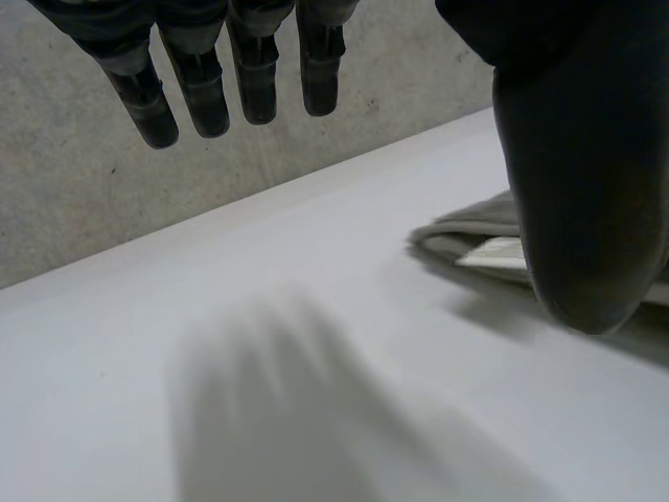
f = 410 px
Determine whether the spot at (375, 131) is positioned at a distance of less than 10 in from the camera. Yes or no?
no
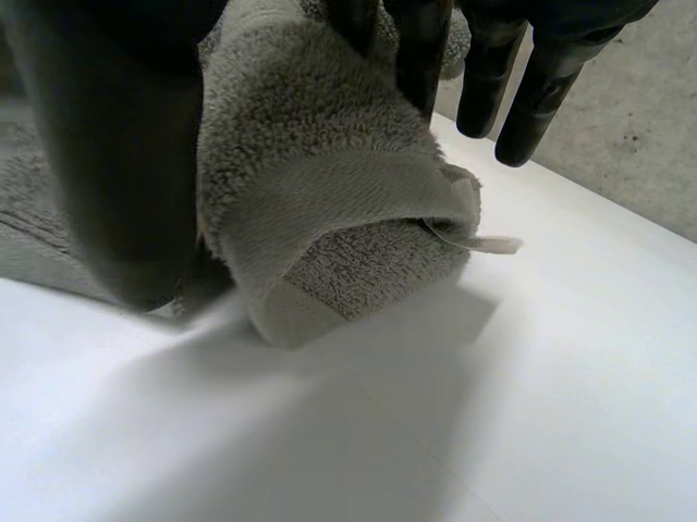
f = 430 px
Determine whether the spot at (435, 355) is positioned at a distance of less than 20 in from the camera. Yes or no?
yes
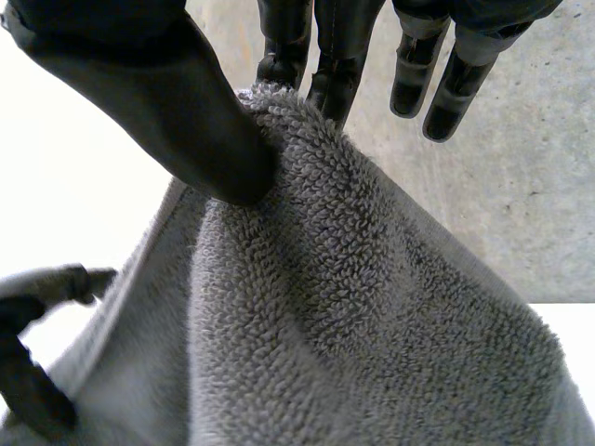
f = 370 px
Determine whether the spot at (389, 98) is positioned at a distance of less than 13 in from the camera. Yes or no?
no
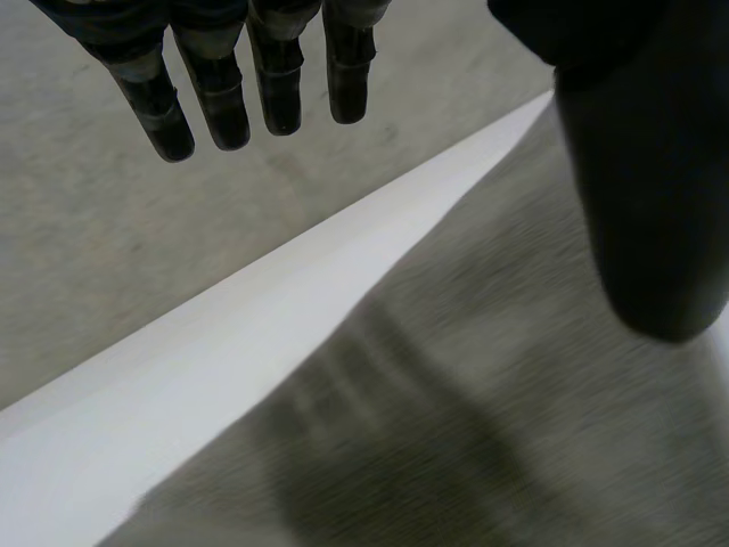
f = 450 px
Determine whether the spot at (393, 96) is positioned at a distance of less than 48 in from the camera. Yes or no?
yes
